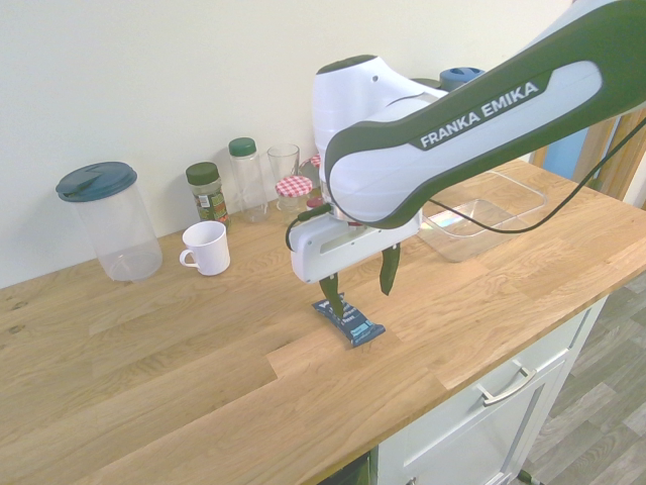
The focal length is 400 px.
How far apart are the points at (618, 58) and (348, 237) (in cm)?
34.0
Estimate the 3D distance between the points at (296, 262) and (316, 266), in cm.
2.6
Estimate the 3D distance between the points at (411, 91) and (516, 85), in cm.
15.7
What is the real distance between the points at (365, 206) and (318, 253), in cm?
17.1
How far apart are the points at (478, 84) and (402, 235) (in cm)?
31.8
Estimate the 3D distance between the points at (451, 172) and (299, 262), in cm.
25.2
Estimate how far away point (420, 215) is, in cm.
56.8
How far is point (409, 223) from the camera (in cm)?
56.9
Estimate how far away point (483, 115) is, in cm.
27.1
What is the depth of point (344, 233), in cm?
51.6
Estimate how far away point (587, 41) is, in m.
0.230
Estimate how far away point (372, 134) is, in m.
0.324
